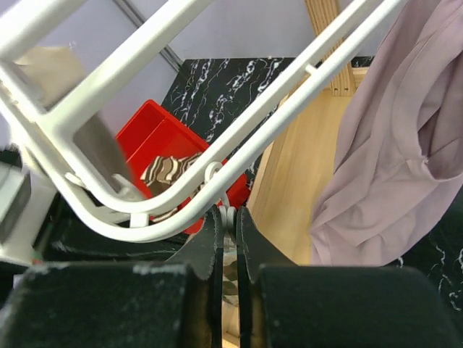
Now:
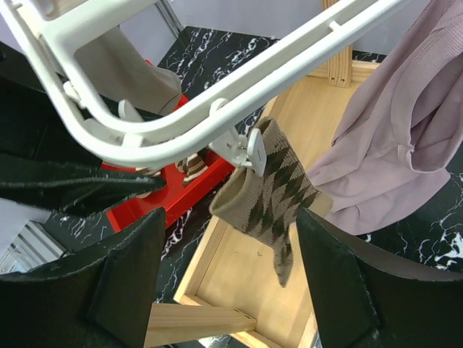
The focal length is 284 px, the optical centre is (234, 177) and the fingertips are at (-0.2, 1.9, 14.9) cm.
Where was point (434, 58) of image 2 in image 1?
[431, 62]
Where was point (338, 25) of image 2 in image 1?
[314, 69]
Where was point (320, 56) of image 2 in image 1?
[301, 104]
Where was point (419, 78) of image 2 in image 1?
[420, 85]
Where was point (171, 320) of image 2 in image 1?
out of view
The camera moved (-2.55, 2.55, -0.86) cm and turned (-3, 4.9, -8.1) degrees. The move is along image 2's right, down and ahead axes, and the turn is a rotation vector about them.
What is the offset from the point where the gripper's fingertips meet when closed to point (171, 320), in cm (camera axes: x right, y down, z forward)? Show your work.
In image 1: out of view, so can't triangulate
Depth: about 26.4 cm
Right of the camera = (x - centre x) * depth / focal length = (171 - 234) * 26.4 / 284 = -5.9 cm
Down from the camera = (y - centre y) * depth / focal length = (320 - 177) * 26.4 / 284 = 13.3 cm
Offset = (right, down, depth) - fingertips = (-5.9, 13.3, 26.4) - (-0.2, 1.9, 14.9) = (-5.7, 11.4, 11.5) cm
Is that point where the fingertips would close? no
